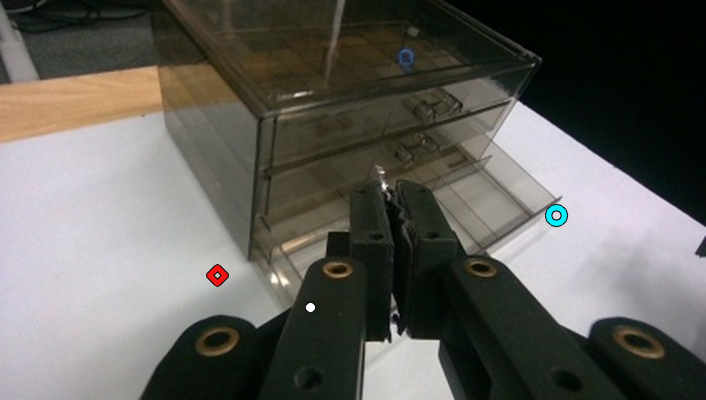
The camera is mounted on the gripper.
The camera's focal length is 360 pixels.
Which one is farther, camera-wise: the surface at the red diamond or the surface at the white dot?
the surface at the red diamond
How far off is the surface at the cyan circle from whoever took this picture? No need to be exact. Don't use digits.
three hundred eighteen millimetres
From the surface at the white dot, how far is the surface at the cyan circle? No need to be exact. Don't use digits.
three hundred seventeen millimetres
